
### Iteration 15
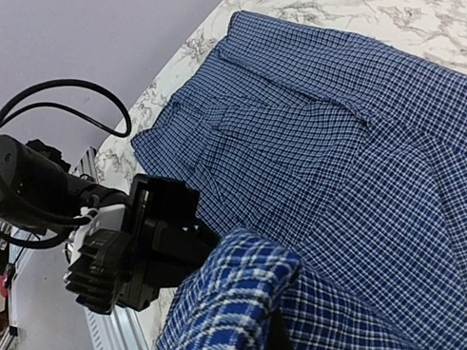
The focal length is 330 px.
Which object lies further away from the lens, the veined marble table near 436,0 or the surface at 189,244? the veined marble table near 436,0
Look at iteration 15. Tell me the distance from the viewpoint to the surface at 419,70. 26 cm

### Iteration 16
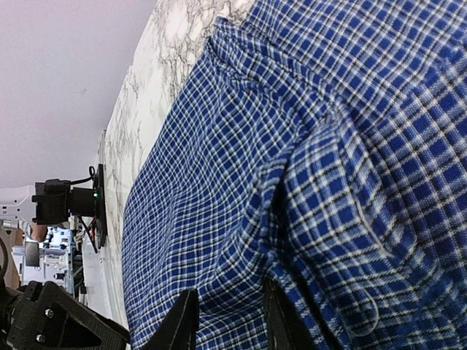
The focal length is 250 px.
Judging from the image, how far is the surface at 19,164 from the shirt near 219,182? 77 cm
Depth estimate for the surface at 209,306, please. 10 cm
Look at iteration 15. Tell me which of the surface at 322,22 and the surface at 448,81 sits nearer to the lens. the surface at 448,81

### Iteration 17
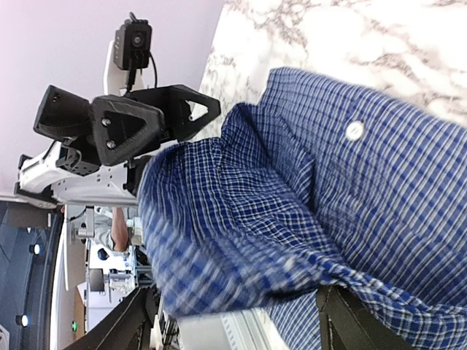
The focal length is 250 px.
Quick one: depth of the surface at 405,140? 11 cm
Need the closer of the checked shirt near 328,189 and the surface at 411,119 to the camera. the surface at 411,119
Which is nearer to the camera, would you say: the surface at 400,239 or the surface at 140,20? the surface at 400,239

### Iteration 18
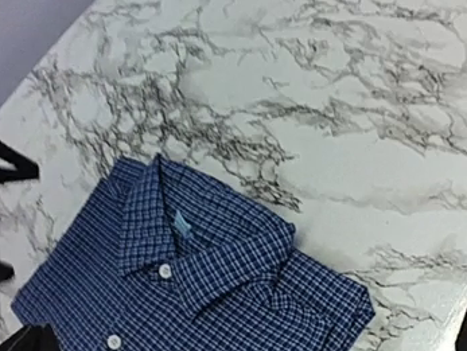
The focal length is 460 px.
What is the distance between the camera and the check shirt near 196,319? 36 cm
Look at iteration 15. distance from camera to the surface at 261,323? 7 cm
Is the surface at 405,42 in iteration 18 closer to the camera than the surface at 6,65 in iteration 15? yes
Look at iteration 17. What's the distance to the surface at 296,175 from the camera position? 19 cm
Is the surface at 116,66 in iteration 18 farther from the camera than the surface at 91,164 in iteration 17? yes
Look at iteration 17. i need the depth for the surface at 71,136 26 cm
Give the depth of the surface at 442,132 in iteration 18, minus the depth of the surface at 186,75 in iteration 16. 18 cm
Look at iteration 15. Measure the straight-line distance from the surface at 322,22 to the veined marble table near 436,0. 17 cm
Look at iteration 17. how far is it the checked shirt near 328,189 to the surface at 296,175 3 cm
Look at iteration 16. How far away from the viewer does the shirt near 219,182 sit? 14 cm
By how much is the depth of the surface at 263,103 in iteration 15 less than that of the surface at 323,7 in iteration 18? 8 cm
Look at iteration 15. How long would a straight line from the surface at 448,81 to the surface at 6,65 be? 78 cm
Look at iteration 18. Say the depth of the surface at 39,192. 56 cm
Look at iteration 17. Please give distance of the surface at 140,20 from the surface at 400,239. 28 cm
